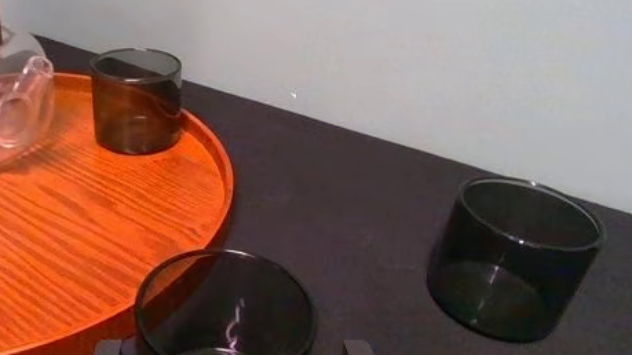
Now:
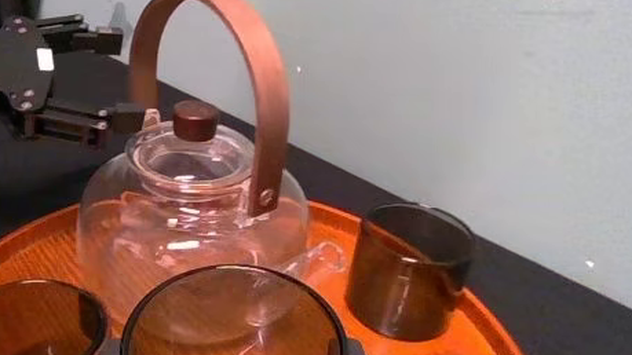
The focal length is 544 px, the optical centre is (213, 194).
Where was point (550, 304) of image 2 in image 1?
[262, 124]
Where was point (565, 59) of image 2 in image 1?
out of view
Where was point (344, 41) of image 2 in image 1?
out of view
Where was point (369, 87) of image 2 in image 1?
out of view
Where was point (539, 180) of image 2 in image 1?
[251, 35]
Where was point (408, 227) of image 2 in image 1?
[136, 69]
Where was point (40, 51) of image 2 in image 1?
out of view
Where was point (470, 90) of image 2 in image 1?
out of view
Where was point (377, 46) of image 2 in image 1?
out of view
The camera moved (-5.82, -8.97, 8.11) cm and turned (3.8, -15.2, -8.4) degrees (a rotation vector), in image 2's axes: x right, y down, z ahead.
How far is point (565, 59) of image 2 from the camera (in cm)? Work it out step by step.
Same point in image 1: out of view, so can't triangulate
Estimated depth ≈ 37.1 cm
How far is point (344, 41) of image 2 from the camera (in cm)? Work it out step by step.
Same point in image 1: out of view, so can't triangulate
Estimated depth ≈ 50.7 cm
